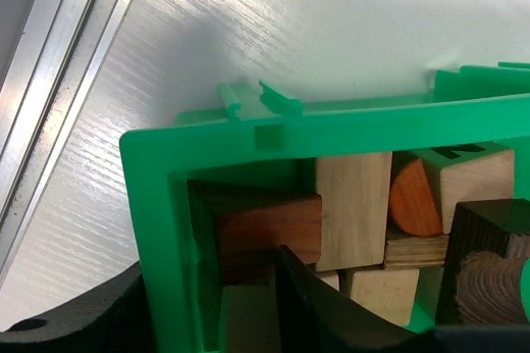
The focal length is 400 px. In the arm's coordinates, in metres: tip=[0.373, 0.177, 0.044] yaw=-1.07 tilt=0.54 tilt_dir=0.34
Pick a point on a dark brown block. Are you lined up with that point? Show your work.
Dark brown block: at (256, 220)
Where the gripper would land: (222, 249)
Gap right in the image ~ 0.012 m
Gap up in the image ~ 0.014 m
Image right, in the arm's axes = (cos(yaw), sin(yaw)) = (cos(-1.07), sin(-1.07)) = (0.480, -0.877)
Image up, in the arm's axes = (-sin(yaw), cos(yaw)) = (0.877, 0.480)
Move = gap right * image right + gap up * image up = 0.012 * (0.480, -0.877) + 0.014 * (0.877, 0.480) = (0.018, -0.004) m
New position = tip + move = (0.373, 0.177) + (0.018, -0.004) = (0.391, 0.173) m
Distance to move = sqrt(0.018**2 + (-0.004)**2) = 0.018 m
Lined up (within 0.02 m)? 0.018 < 0.02, so yes
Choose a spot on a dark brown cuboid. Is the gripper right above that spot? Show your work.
Dark brown cuboid: at (515, 228)
Where the gripper would land: (222, 249)
Gap right in the image ~ 0.100 m
Gap up in the image ~ 0.014 m
Image right, in the arm's axes = (cos(yaw), sin(yaw)) = (cos(-1.07), sin(-1.07)) = (0.480, -0.877)
Image up, in the arm's axes = (-sin(yaw), cos(yaw)) = (0.877, 0.480)
Move = gap right * image right + gap up * image up = 0.100 * (0.480, -0.877) + 0.014 * (0.877, 0.480) = (0.060, -0.081) m
New position = tip + move = (0.373, 0.177) + (0.060, -0.081) = (0.433, 0.096) m
Distance to move = sqrt(0.060**2 + (-0.081)**2) = 0.101 m
Lined up (within 0.02 m)? 0.101 >= 0.02, so no
